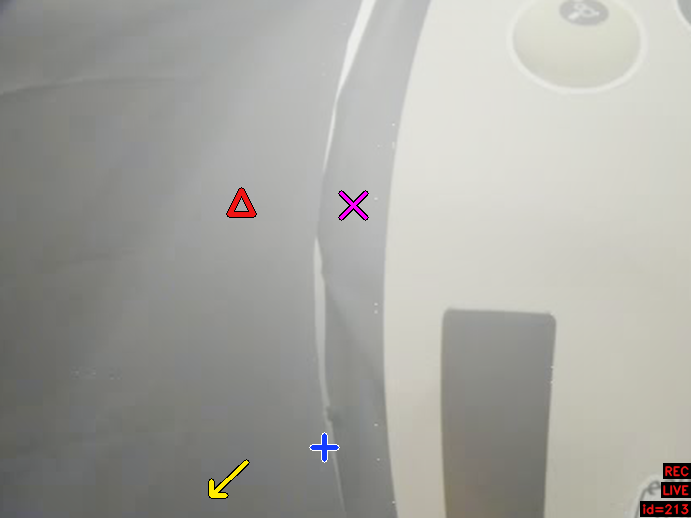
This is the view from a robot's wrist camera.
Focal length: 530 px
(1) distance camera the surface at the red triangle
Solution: 97.8 centimetres
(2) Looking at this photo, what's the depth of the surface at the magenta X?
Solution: 105.4 centimetres
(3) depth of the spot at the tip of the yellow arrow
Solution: 93.8 centimetres
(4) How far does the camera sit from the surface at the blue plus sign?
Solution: 106.7 centimetres
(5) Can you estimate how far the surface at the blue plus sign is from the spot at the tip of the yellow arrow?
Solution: 28.2 centimetres
